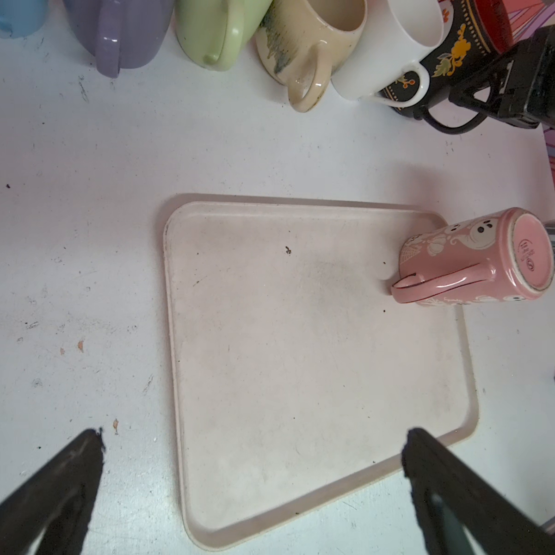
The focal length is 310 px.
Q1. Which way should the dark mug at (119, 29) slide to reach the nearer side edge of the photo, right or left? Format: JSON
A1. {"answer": "left"}

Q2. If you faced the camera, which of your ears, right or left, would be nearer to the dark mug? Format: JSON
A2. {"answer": "right"}

